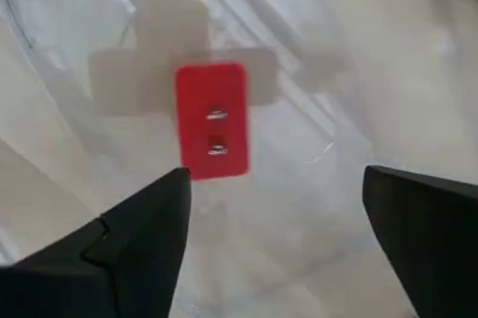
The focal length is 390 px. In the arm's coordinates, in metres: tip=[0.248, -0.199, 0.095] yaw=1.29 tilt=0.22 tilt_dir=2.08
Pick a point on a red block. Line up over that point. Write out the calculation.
Red block: at (212, 121)
Spot straight below the gripper: (252, 142)
Error right in the image ≈ -0.016 m
Error up in the image ≈ 0.009 m
Image right, in the arm's axes = (cos(yaw), sin(yaw)) = (cos(1.29), sin(1.29)) = (0.277, 0.961)
Image up, in the arm's axes = (-sin(yaw), cos(yaw)) = (-0.961, 0.277)
Move = error right × image right + error up × image up = -0.016 × (0.277, 0.961) + 0.009 × (-0.961, 0.277) = (-0.013, -0.013) m
Goal = tip + move = (0.248, -0.199) + (-0.013, -0.013) = (0.235, -0.212) m
Distance to move = √((-0.013)² + (-0.013)²) = 0.018 m
Lined up to begin with (within 0.02 m)? 0.018 < 0.02, so yes
